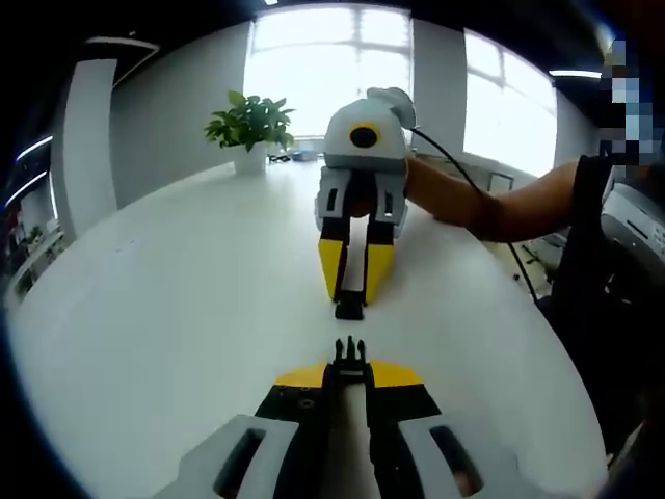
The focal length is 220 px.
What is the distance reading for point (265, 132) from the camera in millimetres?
683

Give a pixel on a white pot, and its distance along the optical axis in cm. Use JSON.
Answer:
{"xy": [249, 160], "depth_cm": 73.0}

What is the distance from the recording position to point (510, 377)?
0.106m

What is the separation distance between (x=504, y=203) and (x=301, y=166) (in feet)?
2.574

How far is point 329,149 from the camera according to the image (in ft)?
0.566

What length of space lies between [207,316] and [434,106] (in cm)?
249.0

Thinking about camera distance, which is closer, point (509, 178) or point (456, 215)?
point (456, 215)

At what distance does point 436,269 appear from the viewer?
0.224 m

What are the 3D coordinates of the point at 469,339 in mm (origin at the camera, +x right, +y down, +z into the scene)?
(98, 60, 142)

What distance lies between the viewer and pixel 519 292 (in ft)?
0.611

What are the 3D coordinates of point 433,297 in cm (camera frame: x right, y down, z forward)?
(8.2, 3.2, 18.4)

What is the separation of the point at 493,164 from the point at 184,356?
2.909 metres

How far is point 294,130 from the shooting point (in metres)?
1.965

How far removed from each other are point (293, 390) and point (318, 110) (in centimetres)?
239.6

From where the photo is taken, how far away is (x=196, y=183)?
71.2cm

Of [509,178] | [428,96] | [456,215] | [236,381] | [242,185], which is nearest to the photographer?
[236,381]

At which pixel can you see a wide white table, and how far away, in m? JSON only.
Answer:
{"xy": [156, 312], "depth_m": 0.149}

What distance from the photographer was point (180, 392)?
0.094m

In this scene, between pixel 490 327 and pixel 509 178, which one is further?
pixel 509 178
